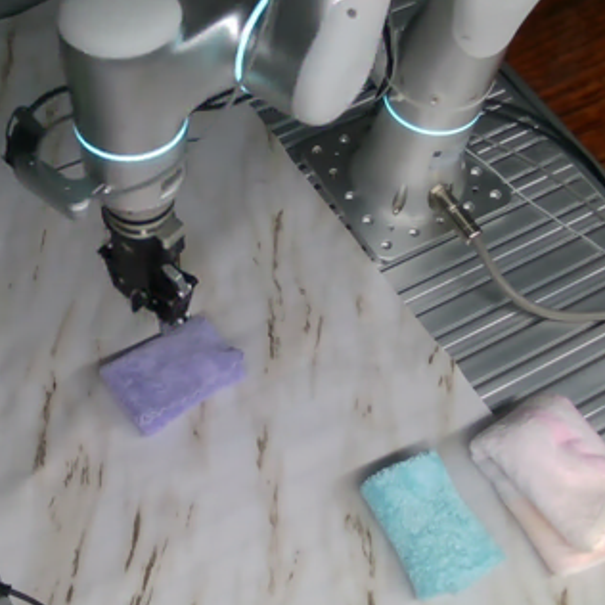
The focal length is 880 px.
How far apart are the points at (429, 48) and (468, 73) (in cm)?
5.3
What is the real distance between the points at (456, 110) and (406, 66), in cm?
8.0
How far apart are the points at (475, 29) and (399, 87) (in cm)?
14.4
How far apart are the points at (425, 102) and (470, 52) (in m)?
0.091
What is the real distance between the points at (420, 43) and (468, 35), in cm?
6.7
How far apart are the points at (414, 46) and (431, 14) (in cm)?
5.0
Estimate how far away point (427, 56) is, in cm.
99.3
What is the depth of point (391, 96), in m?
1.086
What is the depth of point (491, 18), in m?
0.913
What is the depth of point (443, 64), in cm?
98.7
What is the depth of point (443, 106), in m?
1.040
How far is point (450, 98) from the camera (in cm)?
102.8
